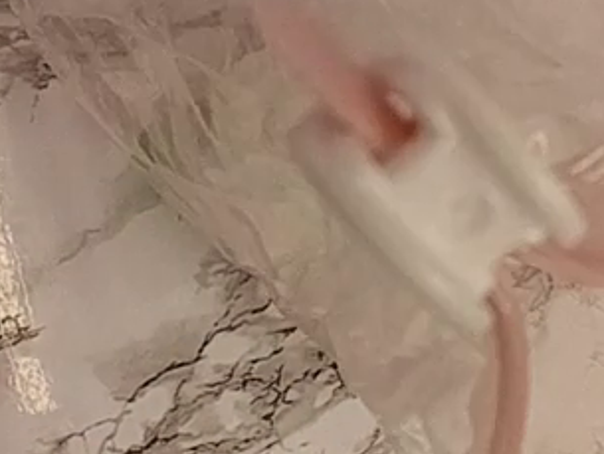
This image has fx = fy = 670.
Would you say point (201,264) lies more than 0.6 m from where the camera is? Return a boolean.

False

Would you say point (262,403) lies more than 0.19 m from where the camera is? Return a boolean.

True

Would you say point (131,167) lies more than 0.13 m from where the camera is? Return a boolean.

True

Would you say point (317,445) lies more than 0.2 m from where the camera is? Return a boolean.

True

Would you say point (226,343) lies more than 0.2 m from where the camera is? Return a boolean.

True

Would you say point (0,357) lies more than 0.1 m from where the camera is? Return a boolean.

True

